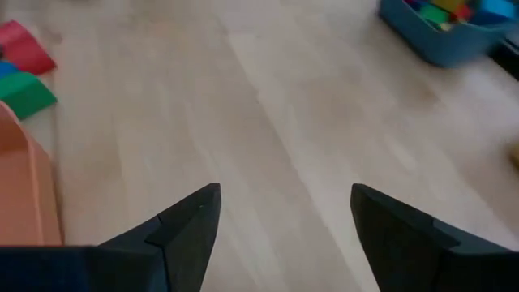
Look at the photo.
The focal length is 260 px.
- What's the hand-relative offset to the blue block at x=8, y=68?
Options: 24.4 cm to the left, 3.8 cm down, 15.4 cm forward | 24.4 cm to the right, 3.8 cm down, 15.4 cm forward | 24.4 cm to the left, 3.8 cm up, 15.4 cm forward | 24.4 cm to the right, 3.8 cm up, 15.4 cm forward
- 24.4 cm to the left, 3.8 cm up, 15.4 cm forward
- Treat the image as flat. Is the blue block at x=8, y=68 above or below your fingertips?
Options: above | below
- above
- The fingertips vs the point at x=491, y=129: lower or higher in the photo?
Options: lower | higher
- lower
